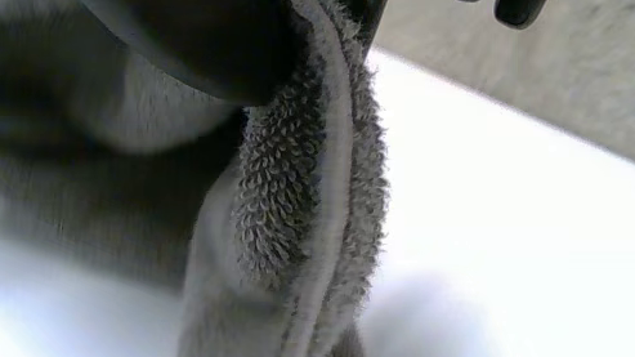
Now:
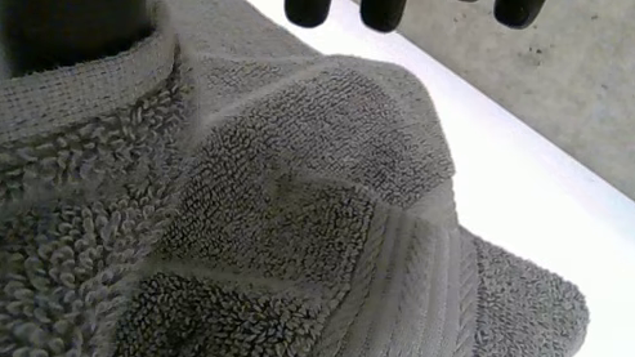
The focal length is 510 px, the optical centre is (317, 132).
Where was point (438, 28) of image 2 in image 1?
[552, 98]
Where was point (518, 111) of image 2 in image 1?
out of view
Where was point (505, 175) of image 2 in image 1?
out of view
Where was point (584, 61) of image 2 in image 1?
out of view
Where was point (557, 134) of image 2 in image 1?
out of view
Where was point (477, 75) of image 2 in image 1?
[602, 136]
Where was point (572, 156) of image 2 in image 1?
out of view
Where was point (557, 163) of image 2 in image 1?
out of view
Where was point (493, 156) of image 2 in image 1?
out of view
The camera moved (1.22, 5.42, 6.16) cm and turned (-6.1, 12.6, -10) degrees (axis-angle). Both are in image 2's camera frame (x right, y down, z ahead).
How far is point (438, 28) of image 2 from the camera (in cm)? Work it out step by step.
In image 1: (552, 98)
Lens distortion: small
Without the rotation = (552, 98) rotated by (6.1, -12.6, 10) degrees = (435, 77)
Parallax in y = 77 - 28 = 49 px
Pixels from centre = 77 - 132 = -55 px
Depth = (focal length · move down - pixels from centre · move ahead) / parallax = (510 · 5.42 - (-55) · 6.16) / 49 = (2764.2 - (-338.8)) / 49 = 3103 / 49 = 63.3 cm
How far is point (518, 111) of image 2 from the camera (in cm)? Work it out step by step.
In image 1: out of view, so can't triangulate
Estimated depth ≈ 61.7 cm
